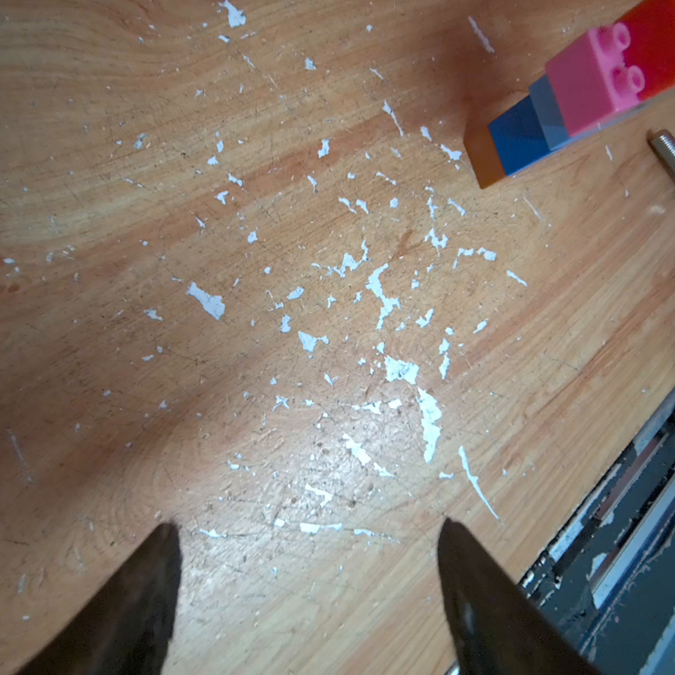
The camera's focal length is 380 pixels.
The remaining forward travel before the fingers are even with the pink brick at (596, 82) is 11.4 cm.
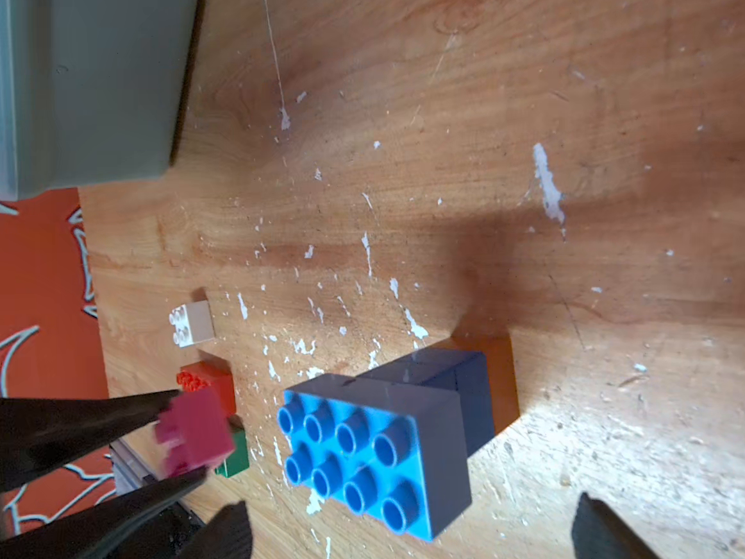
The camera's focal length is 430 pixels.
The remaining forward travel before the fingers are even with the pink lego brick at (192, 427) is 8.2 cm.
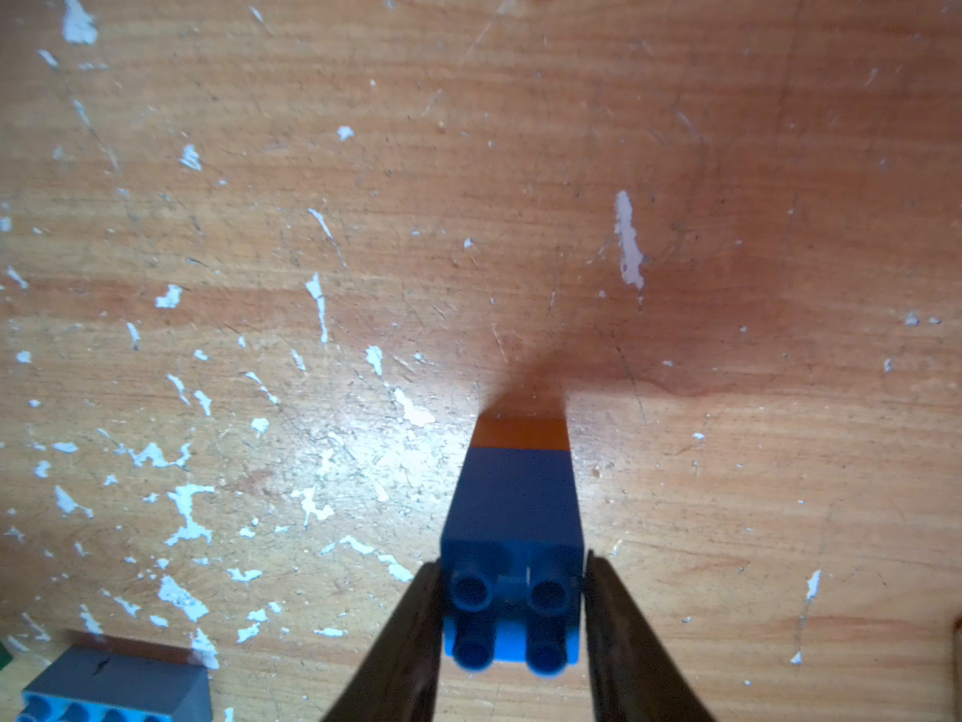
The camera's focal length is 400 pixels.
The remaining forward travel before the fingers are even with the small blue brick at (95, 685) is 3.0 cm.
